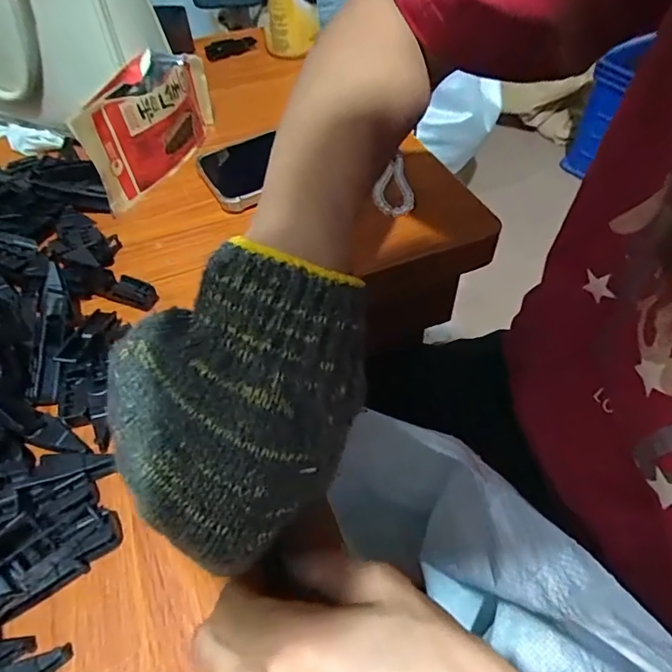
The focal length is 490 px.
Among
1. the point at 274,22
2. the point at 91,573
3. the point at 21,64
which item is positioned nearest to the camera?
the point at 91,573

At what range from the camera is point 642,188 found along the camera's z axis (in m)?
0.23

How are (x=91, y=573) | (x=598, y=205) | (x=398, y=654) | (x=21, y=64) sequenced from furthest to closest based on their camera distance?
(x=21, y=64) → (x=598, y=205) → (x=91, y=573) → (x=398, y=654)

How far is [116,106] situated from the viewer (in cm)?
37.0

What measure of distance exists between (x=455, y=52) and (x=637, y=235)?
12.6 cm

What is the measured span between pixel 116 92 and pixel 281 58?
277 millimetres

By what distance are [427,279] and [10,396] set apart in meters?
0.28

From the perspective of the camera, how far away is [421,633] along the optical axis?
0.16 metres

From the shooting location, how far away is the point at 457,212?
392 millimetres

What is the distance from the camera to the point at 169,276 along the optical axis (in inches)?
14.01

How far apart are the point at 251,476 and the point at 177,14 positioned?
2.115ft

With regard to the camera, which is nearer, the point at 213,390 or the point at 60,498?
the point at 213,390

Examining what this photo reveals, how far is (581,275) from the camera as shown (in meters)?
0.28

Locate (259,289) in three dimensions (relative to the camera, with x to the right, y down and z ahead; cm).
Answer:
(-2.5, -1.5, 16.1)

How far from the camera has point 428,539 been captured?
13.90 inches

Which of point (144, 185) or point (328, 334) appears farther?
point (144, 185)

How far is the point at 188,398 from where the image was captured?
158mm

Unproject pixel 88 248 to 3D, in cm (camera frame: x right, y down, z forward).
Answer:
(-17.0, -6.0, 33.8)

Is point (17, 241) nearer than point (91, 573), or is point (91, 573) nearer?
point (91, 573)

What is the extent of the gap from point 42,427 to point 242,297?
0.17 m

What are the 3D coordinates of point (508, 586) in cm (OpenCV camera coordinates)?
(9.8, 14.2, 28.0)

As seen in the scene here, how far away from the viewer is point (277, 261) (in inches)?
6.40

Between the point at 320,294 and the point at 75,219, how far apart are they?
0.977ft
